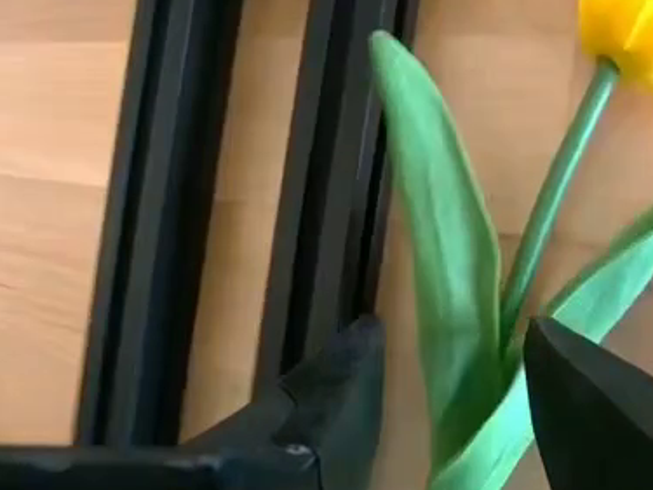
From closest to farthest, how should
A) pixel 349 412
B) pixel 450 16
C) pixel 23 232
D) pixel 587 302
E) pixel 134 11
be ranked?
pixel 349 412, pixel 587 302, pixel 450 16, pixel 134 11, pixel 23 232

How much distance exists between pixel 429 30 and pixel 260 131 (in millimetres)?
54

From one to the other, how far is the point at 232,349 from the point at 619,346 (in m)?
0.10

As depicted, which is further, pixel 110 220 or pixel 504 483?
pixel 110 220

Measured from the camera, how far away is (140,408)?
15.6 centimetres

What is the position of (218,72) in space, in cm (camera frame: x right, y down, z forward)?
(-3.0, -4.9, 16.4)

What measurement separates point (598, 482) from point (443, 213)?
6.1 centimetres

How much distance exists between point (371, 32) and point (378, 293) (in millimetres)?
63

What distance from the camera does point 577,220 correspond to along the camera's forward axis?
0.391ft

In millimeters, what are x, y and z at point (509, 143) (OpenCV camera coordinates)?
(43, -23, 127)

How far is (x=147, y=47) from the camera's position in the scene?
0.520ft

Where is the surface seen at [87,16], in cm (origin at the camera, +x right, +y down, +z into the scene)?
(-7.3, -7.0, 18.3)

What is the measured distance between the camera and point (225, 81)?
0.17 m

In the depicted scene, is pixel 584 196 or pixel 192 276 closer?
pixel 584 196

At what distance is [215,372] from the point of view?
16.0 cm

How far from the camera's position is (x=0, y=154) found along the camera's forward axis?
203 mm

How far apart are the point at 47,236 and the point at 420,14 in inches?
5.20

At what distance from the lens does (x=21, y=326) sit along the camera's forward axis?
0.19 m

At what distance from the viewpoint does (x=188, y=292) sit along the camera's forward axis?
0.16 meters

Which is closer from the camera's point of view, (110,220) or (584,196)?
(584,196)

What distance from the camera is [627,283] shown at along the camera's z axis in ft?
0.36

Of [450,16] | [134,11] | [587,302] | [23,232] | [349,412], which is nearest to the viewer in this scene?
[349,412]

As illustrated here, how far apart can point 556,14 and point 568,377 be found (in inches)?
3.41
